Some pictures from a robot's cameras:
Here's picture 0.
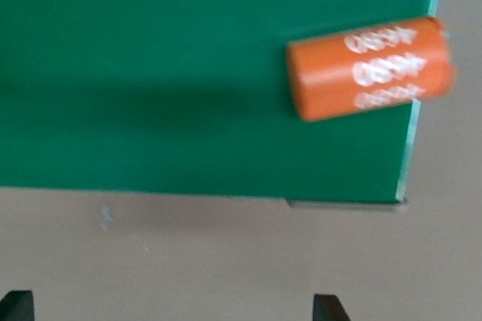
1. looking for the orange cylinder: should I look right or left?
right
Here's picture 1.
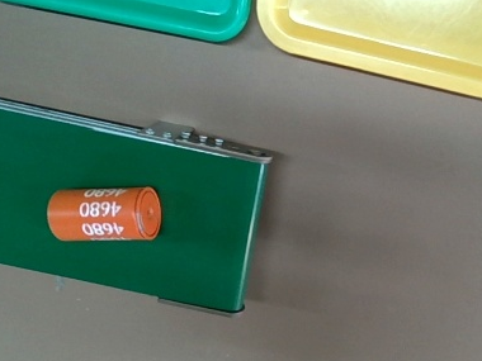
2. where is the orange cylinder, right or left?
left
